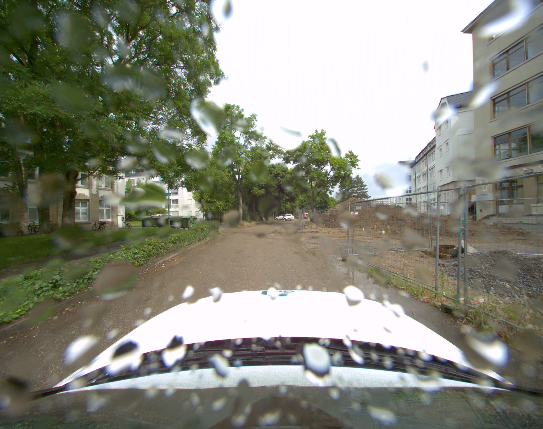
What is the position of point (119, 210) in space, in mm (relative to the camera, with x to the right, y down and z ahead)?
(-18293, -337, 23903)

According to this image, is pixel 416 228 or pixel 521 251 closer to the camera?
pixel 521 251

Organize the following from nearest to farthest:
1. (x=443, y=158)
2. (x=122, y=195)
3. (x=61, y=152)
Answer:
(x=61, y=152) → (x=122, y=195) → (x=443, y=158)

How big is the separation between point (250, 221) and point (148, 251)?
2130 cm

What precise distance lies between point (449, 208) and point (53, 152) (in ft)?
148

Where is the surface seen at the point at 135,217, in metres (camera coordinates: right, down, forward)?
(-26.25, 0.87, 38.09)

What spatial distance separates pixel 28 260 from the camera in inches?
261

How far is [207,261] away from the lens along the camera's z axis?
272 inches

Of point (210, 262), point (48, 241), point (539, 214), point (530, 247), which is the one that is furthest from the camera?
point (539, 214)

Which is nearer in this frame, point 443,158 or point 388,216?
point 388,216

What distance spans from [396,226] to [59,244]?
2293cm

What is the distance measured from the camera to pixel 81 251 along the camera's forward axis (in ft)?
27.4

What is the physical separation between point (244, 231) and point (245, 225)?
4.84m

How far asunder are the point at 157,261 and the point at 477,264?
891 cm

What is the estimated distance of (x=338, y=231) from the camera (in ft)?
59.2

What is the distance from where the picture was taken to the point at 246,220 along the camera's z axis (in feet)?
92.4

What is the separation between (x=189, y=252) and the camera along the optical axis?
8.56 metres

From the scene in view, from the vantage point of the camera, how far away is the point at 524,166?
58.3ft

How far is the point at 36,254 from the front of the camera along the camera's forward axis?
753 cm

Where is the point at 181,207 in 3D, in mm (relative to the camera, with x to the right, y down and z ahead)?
(-23474, -1341, 50854)

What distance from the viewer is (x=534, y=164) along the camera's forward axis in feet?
56.2

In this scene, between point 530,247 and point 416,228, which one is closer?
point 530,247

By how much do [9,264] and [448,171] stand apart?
46426 mm
